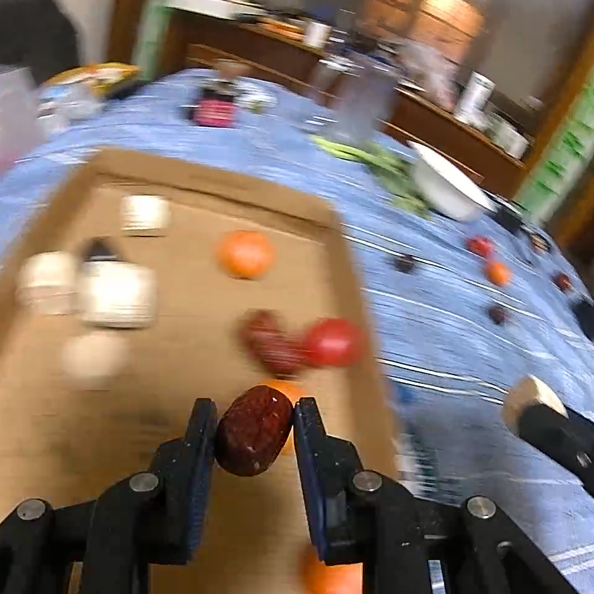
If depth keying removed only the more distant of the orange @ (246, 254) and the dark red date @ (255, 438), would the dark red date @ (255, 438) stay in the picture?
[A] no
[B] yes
B
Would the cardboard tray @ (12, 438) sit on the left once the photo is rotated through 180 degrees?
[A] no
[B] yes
A
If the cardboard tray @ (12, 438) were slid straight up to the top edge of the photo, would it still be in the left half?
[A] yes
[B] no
A
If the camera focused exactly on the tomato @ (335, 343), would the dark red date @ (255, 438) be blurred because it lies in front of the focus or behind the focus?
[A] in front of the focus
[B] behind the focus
A
